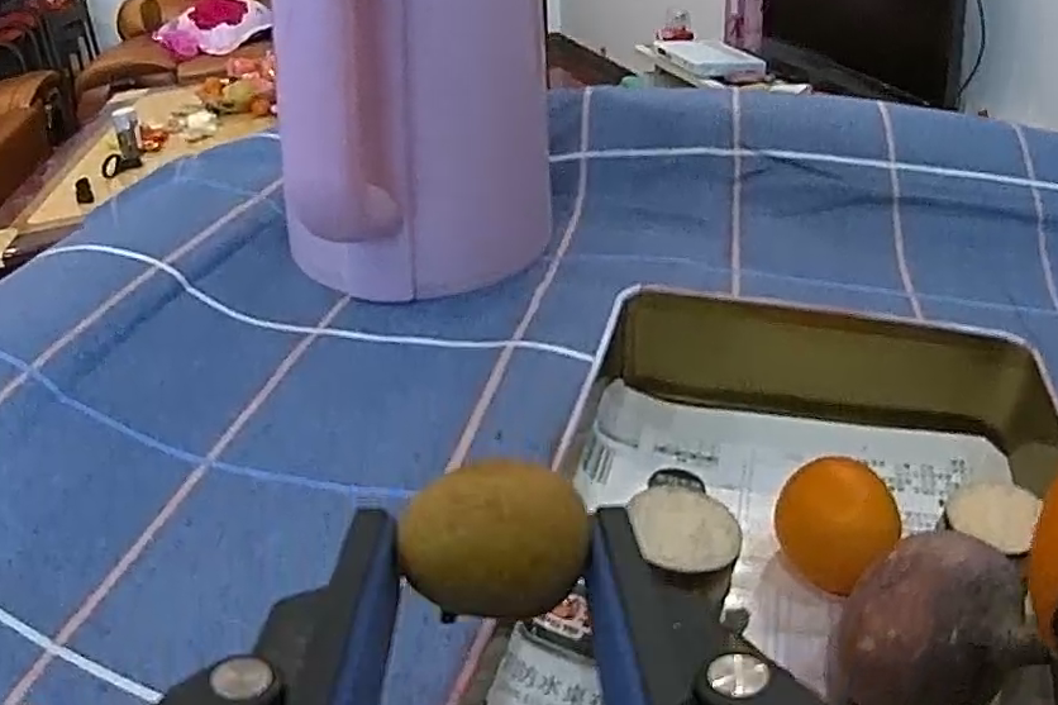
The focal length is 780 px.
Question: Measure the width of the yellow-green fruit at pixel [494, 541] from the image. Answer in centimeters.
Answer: 2.8

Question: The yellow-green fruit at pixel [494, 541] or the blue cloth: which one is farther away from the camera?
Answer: blue cloth

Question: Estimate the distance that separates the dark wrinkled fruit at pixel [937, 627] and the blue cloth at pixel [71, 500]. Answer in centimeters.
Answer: 25.8

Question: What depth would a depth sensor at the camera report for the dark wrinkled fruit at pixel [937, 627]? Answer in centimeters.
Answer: 14.0

